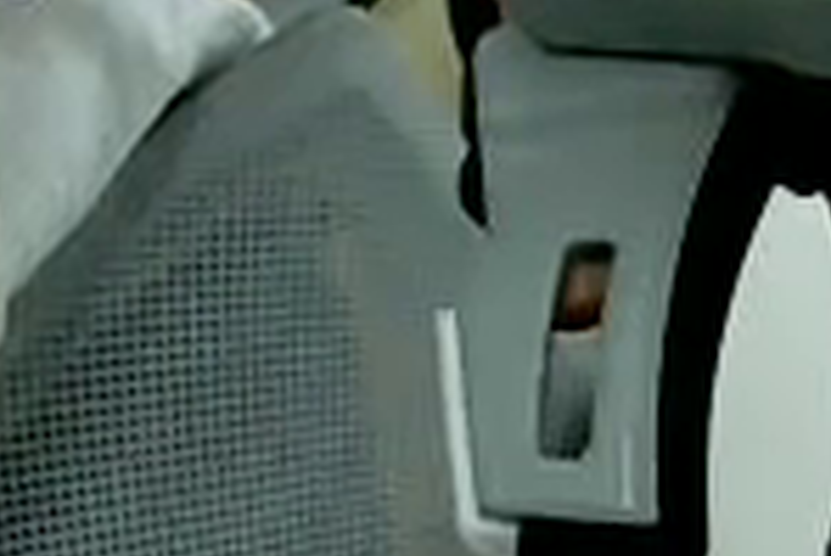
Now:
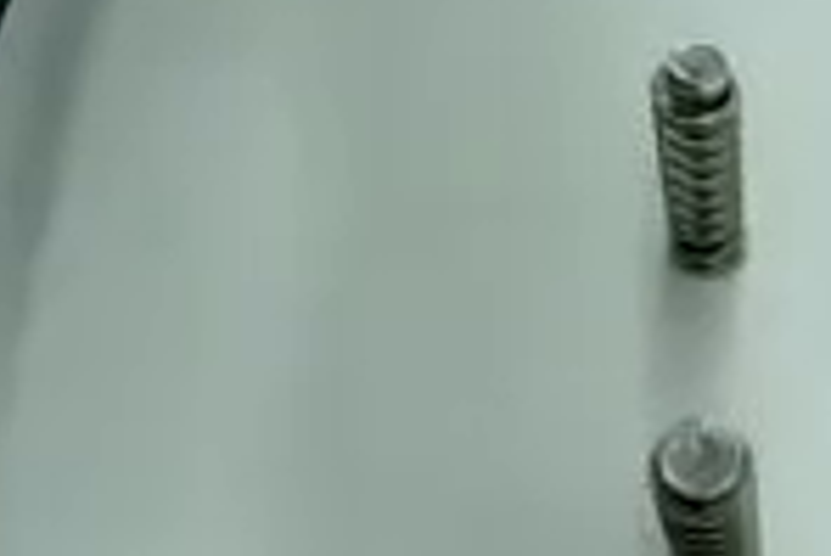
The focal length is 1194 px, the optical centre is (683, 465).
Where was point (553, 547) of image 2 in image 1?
out of view
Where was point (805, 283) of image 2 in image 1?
out of view
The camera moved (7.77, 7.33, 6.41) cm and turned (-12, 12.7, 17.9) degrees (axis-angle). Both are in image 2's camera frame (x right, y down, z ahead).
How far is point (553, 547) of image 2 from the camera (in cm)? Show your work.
Same point in image 1: out of view, so can't triangulate
Depth by eye ≈ 22.6 cm
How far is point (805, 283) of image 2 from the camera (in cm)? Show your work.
Same point in image 1: out of view, so can't triangulate
Depth by eye ≈ 24.5 cm
